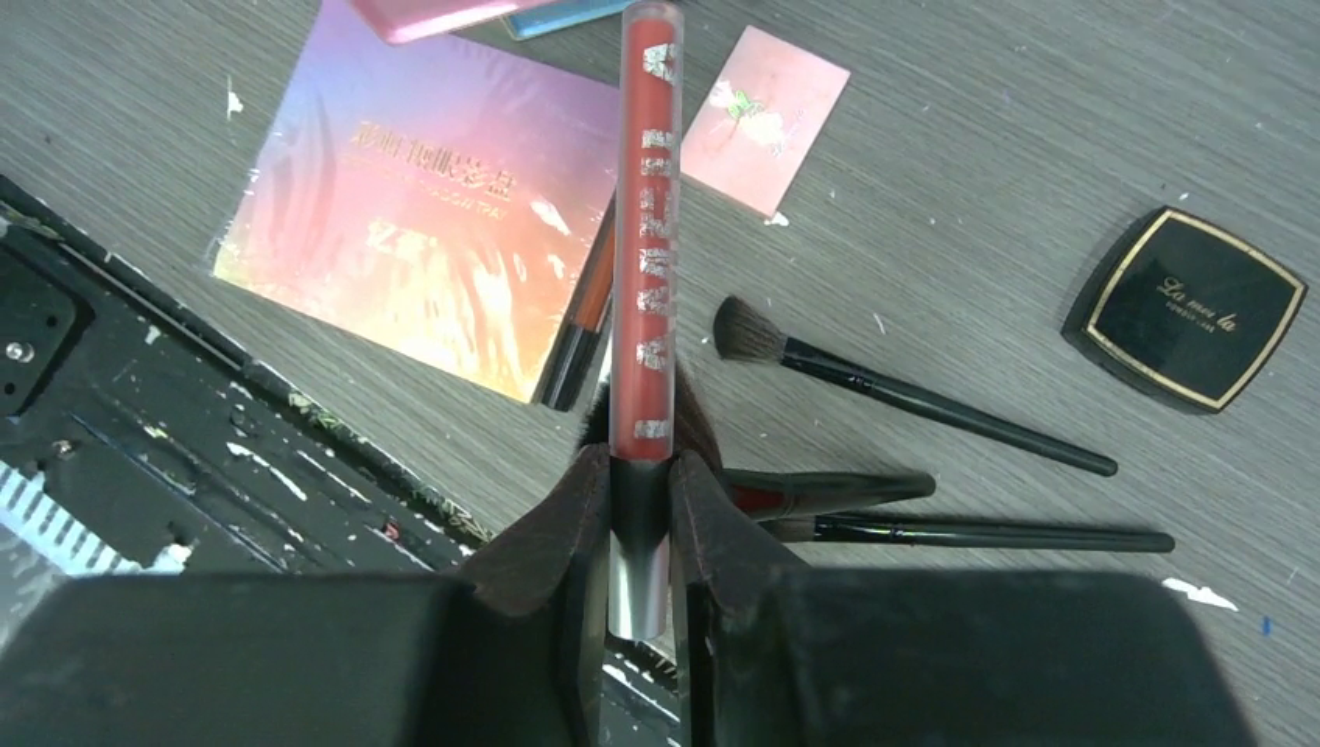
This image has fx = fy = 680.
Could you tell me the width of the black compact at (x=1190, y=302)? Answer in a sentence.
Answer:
To grasp the black compact at (x=1190, y=302), the gripper must open about 69 mm.
